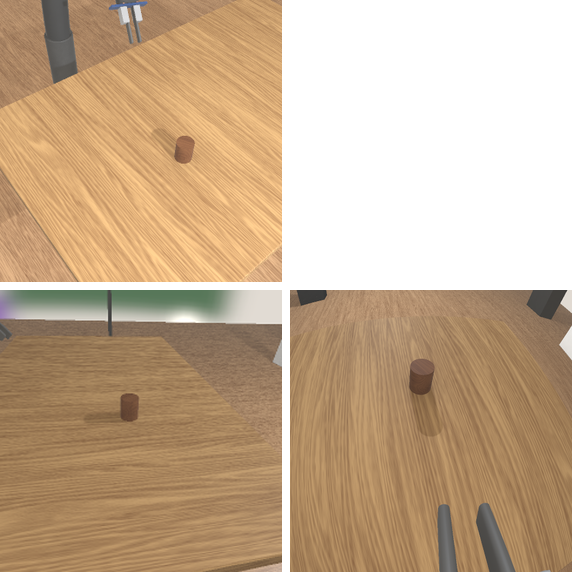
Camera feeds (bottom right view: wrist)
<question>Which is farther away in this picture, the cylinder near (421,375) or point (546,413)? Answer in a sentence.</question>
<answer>I think point (546,413).</answer>
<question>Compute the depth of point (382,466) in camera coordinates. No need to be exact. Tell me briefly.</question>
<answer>About 0.28m.</answer>
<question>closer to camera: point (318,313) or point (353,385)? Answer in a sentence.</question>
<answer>Pretty sure it's point (353,385).</answer>
